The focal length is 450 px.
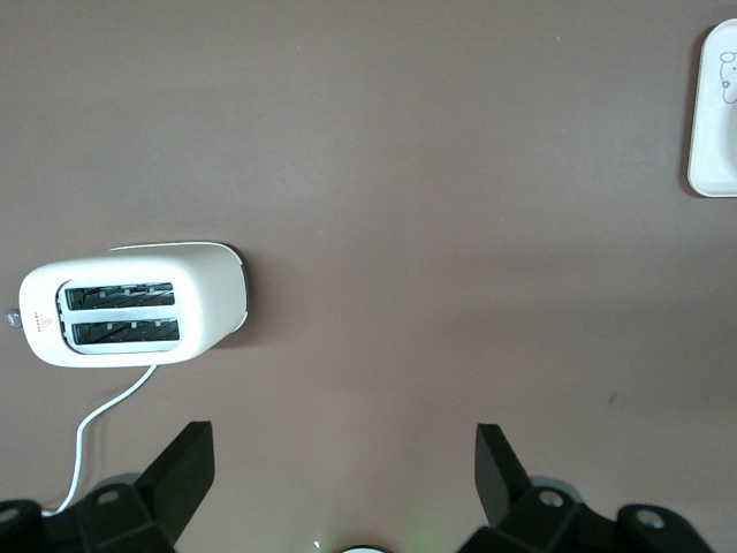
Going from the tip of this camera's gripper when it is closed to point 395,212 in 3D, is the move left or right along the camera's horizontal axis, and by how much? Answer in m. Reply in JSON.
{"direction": "right", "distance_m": 0.043}

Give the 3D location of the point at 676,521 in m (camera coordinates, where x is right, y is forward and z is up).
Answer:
(0.066, 0.096, -0.052)

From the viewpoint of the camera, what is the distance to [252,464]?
708 mm

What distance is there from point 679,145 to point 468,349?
0.400 metres

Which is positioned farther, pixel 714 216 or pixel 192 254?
pixel 714 216

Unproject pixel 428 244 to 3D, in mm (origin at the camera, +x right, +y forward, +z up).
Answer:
(81, 636, 52)

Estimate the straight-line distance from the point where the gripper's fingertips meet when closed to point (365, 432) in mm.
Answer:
553

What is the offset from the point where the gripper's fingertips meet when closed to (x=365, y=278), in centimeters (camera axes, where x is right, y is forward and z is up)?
(0.1, 48.4, 6.7)

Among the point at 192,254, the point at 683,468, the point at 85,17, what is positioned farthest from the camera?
the point at 683,468

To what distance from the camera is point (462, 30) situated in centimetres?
58.5

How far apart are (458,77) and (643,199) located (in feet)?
0.998

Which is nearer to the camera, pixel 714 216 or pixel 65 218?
pixel 714 216

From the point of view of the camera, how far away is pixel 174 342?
0.516 metres

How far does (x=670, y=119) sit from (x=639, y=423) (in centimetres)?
43.7

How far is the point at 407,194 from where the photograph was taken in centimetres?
62.5

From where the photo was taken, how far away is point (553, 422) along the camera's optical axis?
2.207ft

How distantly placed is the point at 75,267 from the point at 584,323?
668 mm

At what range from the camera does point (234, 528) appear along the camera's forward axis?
73.0 cm

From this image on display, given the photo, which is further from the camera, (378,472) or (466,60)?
(378,472)

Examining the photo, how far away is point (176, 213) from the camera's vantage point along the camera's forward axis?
64.5 centimetres

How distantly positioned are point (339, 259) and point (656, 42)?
509mm

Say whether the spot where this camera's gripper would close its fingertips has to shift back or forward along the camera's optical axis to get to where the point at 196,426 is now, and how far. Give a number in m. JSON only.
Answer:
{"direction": "back", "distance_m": 0.018}

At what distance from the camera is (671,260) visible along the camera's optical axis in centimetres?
62.4

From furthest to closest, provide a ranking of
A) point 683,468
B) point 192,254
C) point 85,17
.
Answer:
point 683,468 → point 85,17 → point 192,254

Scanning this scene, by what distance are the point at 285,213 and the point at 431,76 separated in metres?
0.274

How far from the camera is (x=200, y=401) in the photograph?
2.279 ft

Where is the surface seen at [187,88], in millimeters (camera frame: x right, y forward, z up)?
(-256, 614, 268)
